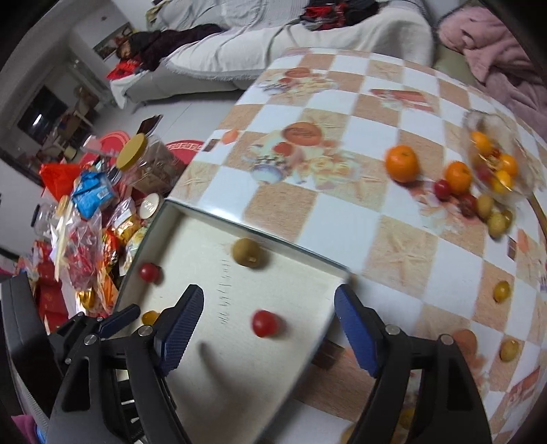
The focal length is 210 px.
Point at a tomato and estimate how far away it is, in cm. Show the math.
Location: (265, 324)
Edges: (251, 323), (279, 323)
Apparent size = 279 - 251 = 28 px
Actual size ≈ 2.2 cm
Distance from the camera = focal length · actual size / apparent size = 210 · 2.2 / 28 = 16.5 cm
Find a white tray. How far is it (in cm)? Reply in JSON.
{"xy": [232, 379], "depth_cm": 16.0}
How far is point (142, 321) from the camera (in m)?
0.188
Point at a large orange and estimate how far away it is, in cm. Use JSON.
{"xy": [401, 161], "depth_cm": 16.0}
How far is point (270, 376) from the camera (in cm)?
15.4
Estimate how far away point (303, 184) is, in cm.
21.5
